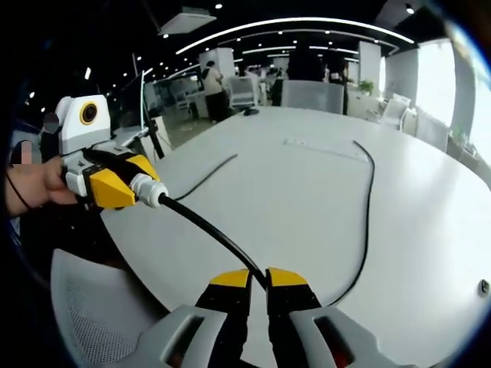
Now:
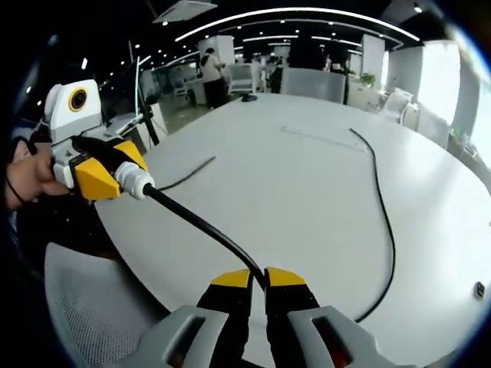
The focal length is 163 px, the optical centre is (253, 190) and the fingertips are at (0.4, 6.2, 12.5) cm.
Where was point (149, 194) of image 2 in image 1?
[164, 203]
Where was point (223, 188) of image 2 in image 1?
[230, 198]
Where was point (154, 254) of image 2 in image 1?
[161, 260]
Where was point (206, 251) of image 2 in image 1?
[214, 256]
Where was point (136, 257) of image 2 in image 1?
[141, 264]
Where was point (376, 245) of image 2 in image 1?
[374, 249]
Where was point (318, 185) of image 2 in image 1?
[321, 196]
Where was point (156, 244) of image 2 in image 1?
[164, 251]
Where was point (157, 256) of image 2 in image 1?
[164, 262]
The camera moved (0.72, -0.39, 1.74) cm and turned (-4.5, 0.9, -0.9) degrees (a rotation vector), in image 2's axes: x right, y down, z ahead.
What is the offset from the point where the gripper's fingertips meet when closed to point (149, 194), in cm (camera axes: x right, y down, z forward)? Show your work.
Match in image 1: (164, 203)
Lens distortion: too large to triangulate
Depth ~ 8.9 cm
Right of the camera ~ -6.6 cm
Down from the camera ~ 0.3 cm
Offset = (right, down, depth) - fingertips = (-6.6, 0.3, 8.9) - (0.4, 6.2, 12.5) = (-7.0, -5.9, -3.6) cm
Would closing now pinch that exact spot? no
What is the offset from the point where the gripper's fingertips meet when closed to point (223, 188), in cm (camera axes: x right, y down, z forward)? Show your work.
Match in image 1: (230, 198)
Lens distortion: small
Without the rotation = (230, 198) rotated by (4.5, -0.9, 0.9) degrees = (227, 185)
Shift in x = 227 - 223 = 4 px, too small to triangulate
Depth ~ 35.5 cm
Right of the camera = (x - centre x) * depth / focal length = (223 - 253) * 35.5 / 163 = -6.5 cm
Down from the camera = (y - centre y) * depth / focal length = (188 - 190) * 35.5 / 163 = -0.4 cm
Offset = (right, down, depth) - fingertips = (-6.5, -0.4, 35.5) - (0.4, 6.2, 12.5) = (-6.9, -6.6, 23.0) cm
Would closing now pinch that exact spot? no
